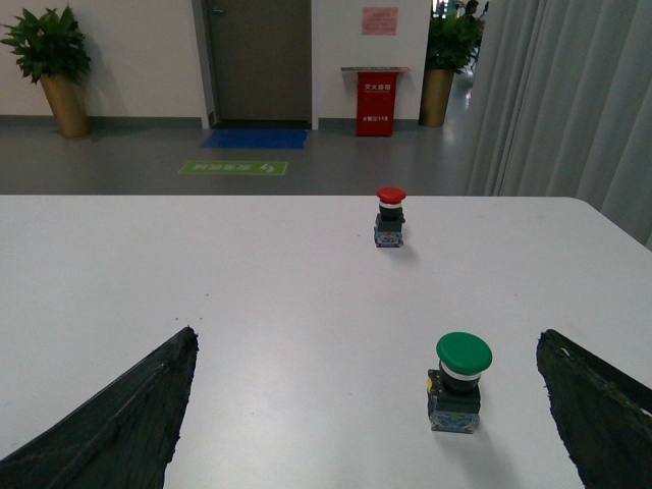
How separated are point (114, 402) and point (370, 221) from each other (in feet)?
1.776

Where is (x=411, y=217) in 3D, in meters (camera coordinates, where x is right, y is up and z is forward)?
(0.127, 0.049, 0.613)

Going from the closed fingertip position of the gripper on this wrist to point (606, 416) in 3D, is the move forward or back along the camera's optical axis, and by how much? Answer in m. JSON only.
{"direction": "back", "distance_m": 0.024}

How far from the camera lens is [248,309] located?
1.418ft

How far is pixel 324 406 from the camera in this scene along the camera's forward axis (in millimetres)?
326

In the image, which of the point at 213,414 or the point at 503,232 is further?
the point at 503,232

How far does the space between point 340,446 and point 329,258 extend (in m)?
0.257

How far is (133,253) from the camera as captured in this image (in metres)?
0.532

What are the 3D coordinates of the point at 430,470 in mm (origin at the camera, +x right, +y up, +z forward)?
(73, -154, 281)

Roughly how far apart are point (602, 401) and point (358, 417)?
10.36 inches

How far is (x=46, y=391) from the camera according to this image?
1.107 feet

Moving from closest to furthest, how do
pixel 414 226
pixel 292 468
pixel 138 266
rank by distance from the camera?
pixel 292 468 < pixel 138 266 < pixel 414 226

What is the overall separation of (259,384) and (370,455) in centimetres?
10.9

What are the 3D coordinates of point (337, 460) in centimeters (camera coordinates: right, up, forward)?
(0.8, -15.0, 28.7)

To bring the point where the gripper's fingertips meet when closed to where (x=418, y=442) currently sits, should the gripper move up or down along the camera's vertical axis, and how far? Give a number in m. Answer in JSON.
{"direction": "down", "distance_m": 0.121}

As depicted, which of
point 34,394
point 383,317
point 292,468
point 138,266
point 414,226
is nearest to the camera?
point 292,468

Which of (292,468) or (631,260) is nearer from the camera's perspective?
(292,468)

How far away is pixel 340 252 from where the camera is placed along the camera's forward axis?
528 millimetres

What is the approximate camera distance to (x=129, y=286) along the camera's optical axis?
468 millimetres

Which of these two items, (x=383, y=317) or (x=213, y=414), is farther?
(x=383, y=317)

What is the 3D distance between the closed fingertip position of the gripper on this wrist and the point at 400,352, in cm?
29.4

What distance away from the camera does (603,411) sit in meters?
0.077

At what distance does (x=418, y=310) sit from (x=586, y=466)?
0.357 meters

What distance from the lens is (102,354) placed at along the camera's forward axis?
37.6 centimetres

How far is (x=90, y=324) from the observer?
1.348 feet

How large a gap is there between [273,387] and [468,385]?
0.162 metres

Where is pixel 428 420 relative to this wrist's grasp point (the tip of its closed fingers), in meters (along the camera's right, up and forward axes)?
(0.072, -0.111, 0.215)
